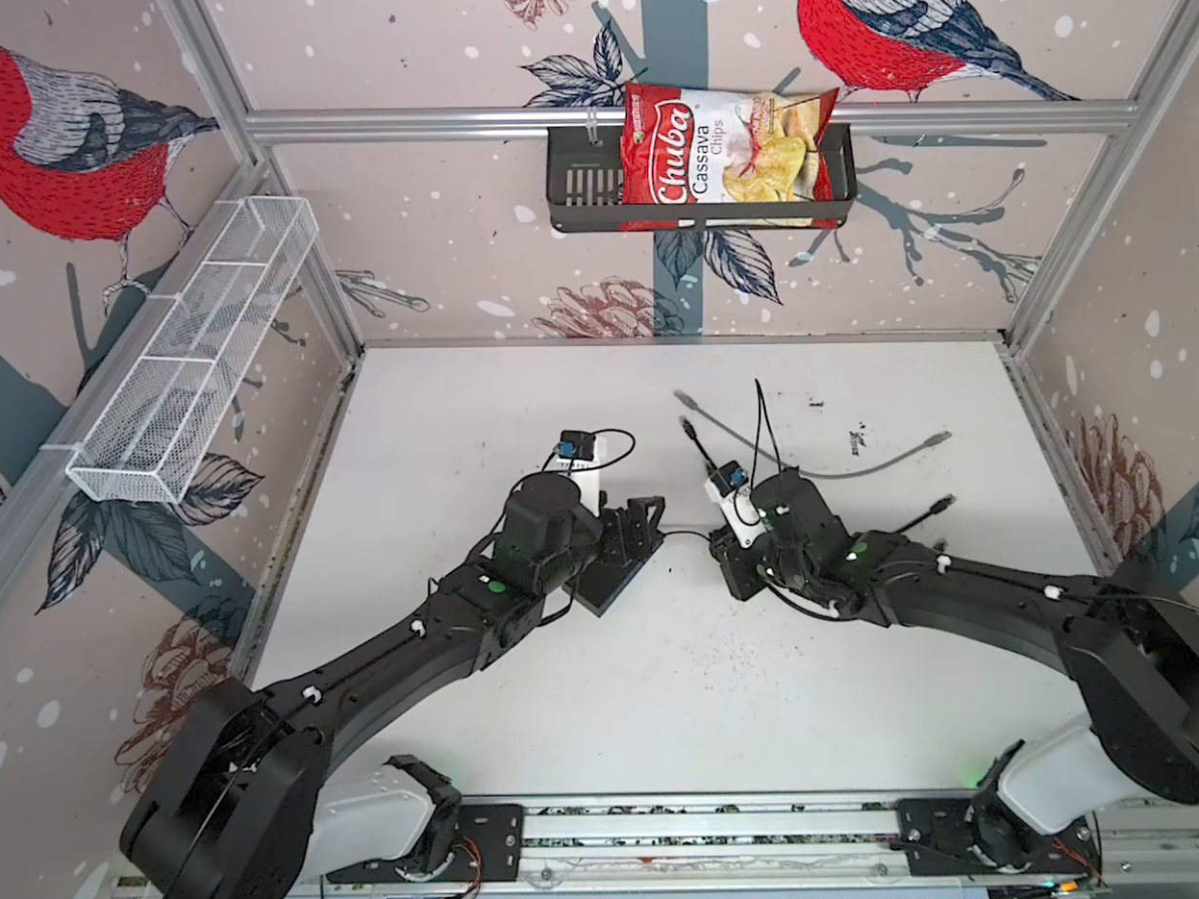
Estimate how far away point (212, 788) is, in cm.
44.3
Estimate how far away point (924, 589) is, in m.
0.584
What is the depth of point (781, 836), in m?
0.761
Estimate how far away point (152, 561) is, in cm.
79.7
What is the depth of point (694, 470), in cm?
106.8
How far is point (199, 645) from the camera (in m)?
0.866
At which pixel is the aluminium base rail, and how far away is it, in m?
(819, 845), 0.754 m
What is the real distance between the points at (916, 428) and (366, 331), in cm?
97.1
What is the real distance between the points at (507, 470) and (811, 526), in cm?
53.6
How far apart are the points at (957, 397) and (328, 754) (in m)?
1.055
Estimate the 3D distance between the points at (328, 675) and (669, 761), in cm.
46.4
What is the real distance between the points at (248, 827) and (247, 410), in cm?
70.7
